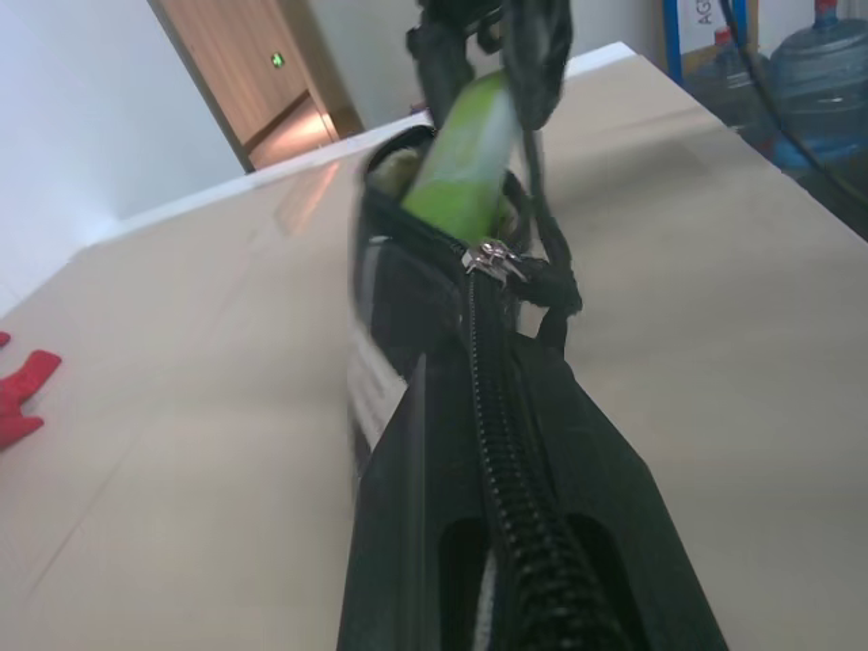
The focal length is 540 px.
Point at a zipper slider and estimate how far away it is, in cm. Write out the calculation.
Pixel: (492, 258)
Edges: (467, 252), (519, 268)
Size in pixels = √((519 − 467)² + (268 − 252)²) = 54 px
Physical size ≈ 1.1 cm
Distance from the camera = focal length × physical size ÷ size in pixels = 540 × 1.1 ÷ 54 = 11.0 cm
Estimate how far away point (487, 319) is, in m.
0.083
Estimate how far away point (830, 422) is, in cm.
17.3
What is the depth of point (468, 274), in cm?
9.7
